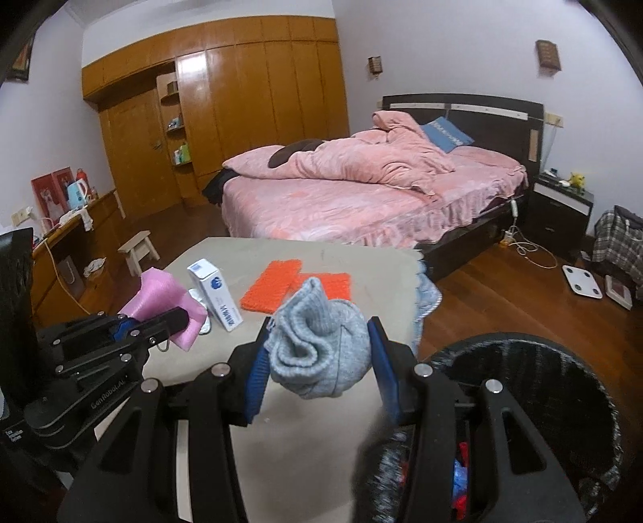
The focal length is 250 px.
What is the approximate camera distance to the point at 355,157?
41.11 inches

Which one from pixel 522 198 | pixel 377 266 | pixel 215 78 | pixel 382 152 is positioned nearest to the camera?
pixel 377 266

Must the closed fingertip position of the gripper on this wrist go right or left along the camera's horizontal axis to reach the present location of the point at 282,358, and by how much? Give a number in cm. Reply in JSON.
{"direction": "left", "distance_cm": 1.8}

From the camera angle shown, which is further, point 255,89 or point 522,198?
point 255,89

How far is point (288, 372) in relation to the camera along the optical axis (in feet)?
0.315

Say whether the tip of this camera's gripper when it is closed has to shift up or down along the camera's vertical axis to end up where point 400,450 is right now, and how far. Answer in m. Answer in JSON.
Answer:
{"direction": "down", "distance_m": 0.125}

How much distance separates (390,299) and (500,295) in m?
0.985

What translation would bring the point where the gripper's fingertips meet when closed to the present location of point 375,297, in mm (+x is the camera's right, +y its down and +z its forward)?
(82, 17, 253)

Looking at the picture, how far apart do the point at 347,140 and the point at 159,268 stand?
1.657m

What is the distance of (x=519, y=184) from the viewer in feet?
4.103

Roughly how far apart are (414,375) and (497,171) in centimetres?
171.3

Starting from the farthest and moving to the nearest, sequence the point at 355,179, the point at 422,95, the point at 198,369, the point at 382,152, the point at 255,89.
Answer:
the point at 255,89
the point at 422,95
the point at 355,179
the point at 382,152
the point at 198,369

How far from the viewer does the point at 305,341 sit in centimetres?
9.8

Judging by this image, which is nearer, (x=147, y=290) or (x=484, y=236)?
(x=147, y=290)

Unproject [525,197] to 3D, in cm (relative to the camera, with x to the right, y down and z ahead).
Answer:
(144.2, -47.2, 125.6)

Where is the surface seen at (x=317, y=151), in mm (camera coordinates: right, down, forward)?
(-27, -589, 1205)

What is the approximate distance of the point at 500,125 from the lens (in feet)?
4.549

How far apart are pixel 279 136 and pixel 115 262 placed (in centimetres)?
251.4

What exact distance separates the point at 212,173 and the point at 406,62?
269.9 centimetres

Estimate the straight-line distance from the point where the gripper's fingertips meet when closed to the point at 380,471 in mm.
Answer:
144

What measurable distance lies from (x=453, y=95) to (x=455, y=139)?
52.1 centimetres

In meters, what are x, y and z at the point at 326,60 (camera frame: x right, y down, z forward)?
(0.054, -2.904, 2.644)

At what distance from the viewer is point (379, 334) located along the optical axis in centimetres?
10.4

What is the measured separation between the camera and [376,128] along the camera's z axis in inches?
58.86

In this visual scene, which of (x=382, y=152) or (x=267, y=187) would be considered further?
(x=267, y=187)

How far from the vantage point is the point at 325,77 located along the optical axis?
9.152 ft

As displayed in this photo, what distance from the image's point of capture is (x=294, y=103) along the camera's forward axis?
2.819m
